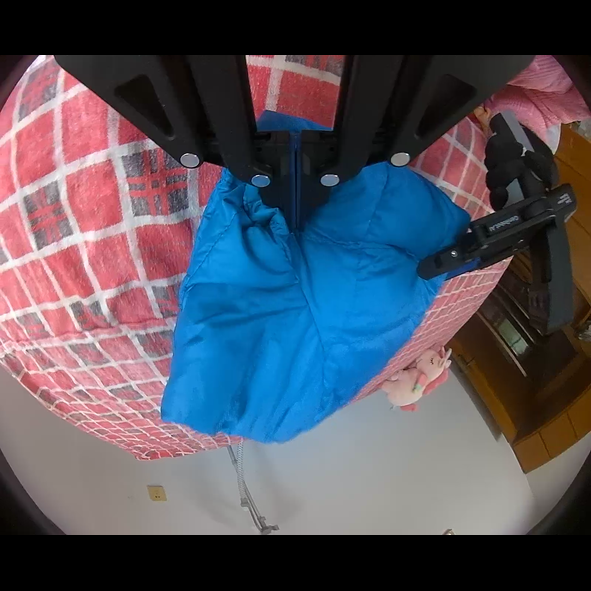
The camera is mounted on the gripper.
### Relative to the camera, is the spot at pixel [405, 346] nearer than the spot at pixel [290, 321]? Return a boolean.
false

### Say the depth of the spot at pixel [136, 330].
It's 17.1 centimetres away.

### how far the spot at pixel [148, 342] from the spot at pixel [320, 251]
Somewhere around 18.5 centimetres.

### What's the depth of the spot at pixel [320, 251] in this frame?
Its depth is about 14.1 centimetres.

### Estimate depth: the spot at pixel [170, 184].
11.3 centimetres or so.

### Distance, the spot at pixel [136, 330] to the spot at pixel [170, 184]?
They're about 14.0 centimetres apart.

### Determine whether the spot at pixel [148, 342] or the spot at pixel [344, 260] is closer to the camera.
It's the spot at pixel [344, 260].

